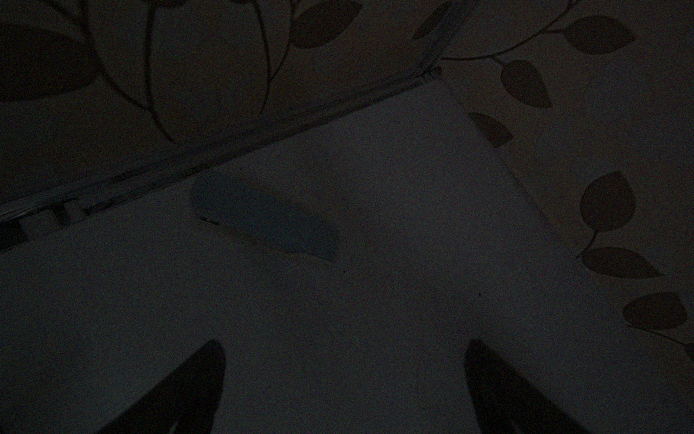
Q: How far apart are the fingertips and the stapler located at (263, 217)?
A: 157 mm
